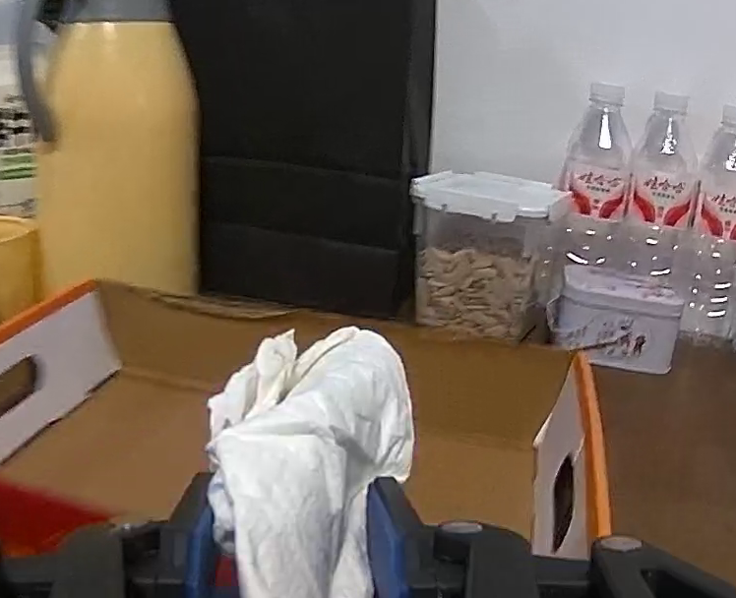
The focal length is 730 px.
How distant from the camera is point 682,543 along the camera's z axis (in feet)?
1.19

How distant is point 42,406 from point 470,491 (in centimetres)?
26.0

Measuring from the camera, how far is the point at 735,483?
0.43 metres

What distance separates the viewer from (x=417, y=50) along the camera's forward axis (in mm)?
591

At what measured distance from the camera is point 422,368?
447 mm

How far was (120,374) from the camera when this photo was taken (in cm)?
49.3

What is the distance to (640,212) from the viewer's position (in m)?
0.63

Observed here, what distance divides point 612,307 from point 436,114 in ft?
0.86

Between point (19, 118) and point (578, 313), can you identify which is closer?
point (578, 313)

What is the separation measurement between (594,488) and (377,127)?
1.305 feet

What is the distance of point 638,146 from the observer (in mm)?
647

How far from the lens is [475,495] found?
39.8cm

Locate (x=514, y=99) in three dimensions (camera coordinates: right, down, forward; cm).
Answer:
(14.2, -19.0, 67.7)

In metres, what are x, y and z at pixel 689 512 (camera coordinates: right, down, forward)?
(0.193, 0.124, 0.393)

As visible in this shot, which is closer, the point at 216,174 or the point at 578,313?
the point at 578,313

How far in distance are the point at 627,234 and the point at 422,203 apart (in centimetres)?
19.5

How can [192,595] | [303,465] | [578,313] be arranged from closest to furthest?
[192,595]
[303,465]
[578,313]

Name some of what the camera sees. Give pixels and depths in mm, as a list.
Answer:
- crumpled white tissue (315,477): 125 mm
